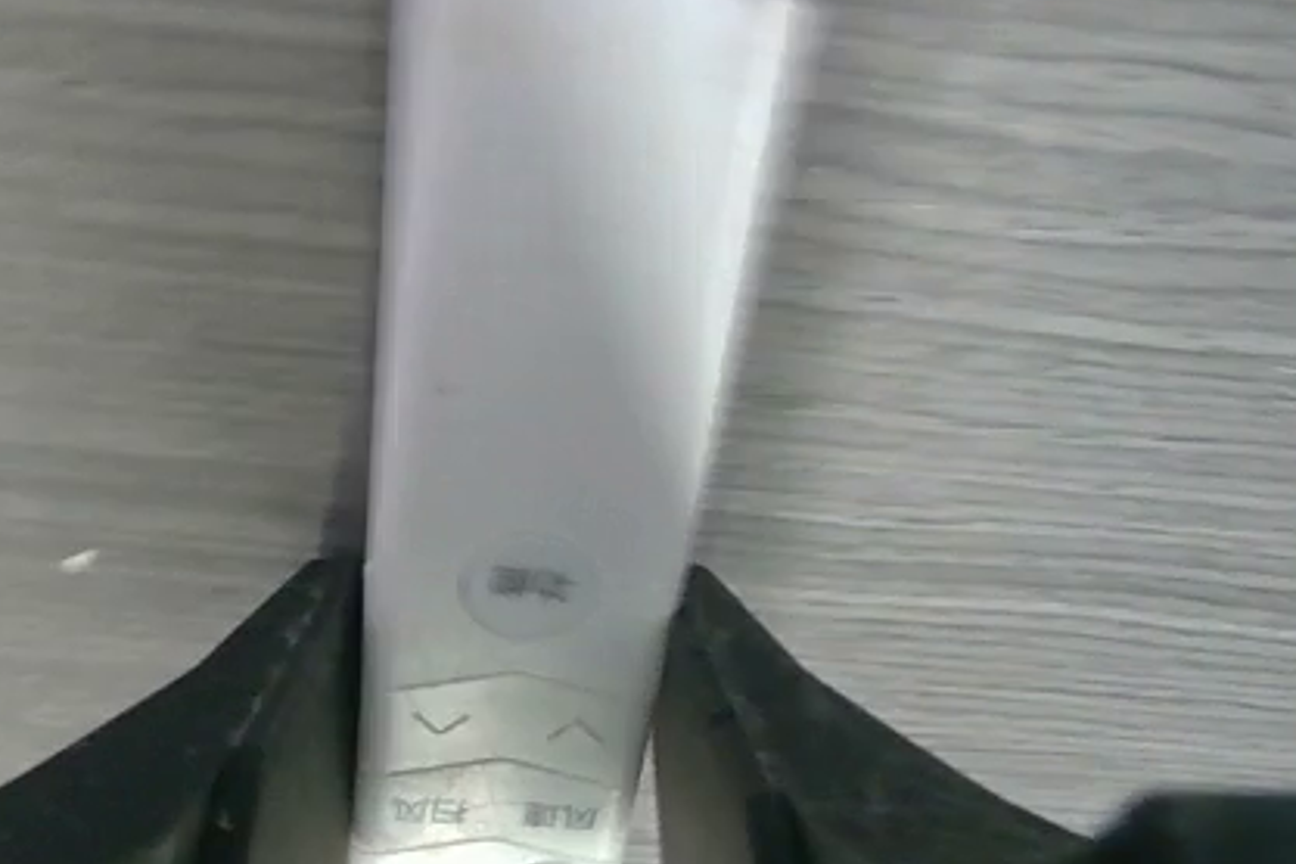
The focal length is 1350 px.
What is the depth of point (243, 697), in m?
0.102
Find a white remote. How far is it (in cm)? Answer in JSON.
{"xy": [601, 35], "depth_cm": 10.5}
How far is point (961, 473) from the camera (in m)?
0.147
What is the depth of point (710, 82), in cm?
10.7
